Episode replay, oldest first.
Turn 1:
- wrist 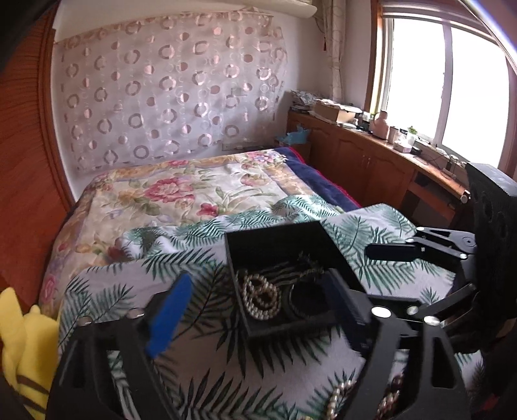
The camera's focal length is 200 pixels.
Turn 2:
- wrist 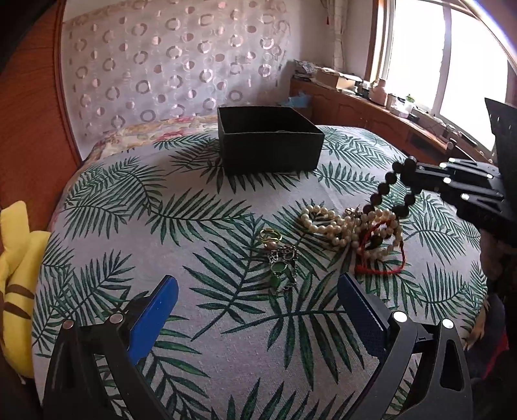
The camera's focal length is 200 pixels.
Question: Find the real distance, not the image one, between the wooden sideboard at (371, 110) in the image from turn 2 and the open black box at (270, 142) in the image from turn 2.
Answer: 1445 millimetres.

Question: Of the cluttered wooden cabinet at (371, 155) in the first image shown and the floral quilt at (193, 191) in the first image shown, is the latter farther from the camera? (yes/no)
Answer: No.

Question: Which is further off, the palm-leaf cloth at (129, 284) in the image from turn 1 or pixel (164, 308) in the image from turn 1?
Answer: The palm-leaf cloth at (129, 284) in the image from turn 1.

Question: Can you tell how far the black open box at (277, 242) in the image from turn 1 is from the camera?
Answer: 254 millimetres.

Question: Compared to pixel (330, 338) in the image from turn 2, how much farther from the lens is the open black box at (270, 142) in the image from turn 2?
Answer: 100 millimetres.

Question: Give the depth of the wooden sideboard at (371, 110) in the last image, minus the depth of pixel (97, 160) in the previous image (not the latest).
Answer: -250 millimetres.

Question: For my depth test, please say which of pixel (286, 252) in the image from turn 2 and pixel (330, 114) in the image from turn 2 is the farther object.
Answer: Pixel (330, 114) in the image from turn 2.

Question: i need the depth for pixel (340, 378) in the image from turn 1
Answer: 146 millimetres.

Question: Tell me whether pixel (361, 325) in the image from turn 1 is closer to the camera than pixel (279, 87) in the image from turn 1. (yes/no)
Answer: Yes.

